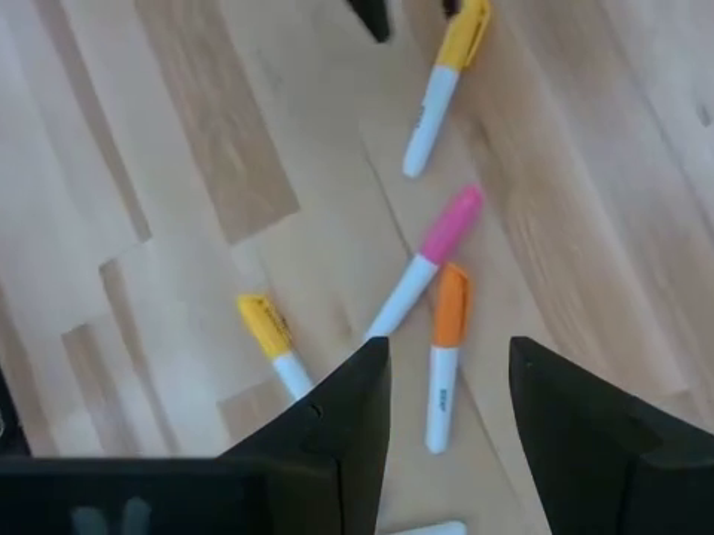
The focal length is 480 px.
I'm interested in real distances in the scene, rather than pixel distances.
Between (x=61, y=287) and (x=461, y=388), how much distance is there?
0.810ft

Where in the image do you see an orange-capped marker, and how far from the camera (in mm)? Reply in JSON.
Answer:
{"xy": [444, 357], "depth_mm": 217}

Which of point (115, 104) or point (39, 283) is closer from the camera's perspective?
point (115, 104)

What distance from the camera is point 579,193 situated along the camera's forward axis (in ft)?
0.669

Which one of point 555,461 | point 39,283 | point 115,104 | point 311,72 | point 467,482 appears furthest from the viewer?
point 39,283

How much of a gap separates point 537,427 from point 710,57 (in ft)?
0.625

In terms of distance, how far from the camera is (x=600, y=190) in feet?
0.660

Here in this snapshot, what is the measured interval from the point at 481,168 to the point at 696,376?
0.129m

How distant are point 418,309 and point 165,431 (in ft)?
0.542

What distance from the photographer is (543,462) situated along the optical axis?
0.268 feet

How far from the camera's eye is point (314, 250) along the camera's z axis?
24.9cm

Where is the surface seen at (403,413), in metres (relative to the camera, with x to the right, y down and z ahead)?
(0.023, 0.072, 0.235)

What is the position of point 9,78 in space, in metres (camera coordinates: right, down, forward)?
(-0.213, -0.117, 0.318)

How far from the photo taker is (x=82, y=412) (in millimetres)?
306

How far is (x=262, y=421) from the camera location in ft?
0.861

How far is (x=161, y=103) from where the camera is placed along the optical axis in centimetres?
27.9

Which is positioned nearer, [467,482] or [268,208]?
[467,482]

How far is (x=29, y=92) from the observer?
313 millimetres
